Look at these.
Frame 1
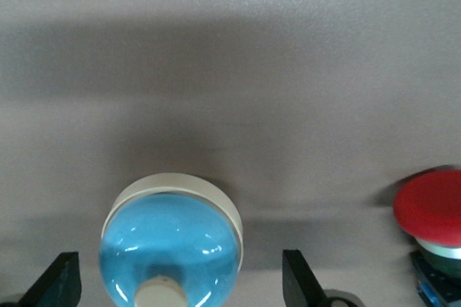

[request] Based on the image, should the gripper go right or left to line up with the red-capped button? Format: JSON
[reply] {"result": "right"}
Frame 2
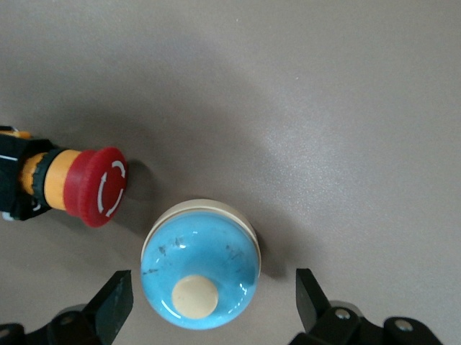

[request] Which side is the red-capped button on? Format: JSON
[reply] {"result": "left"}
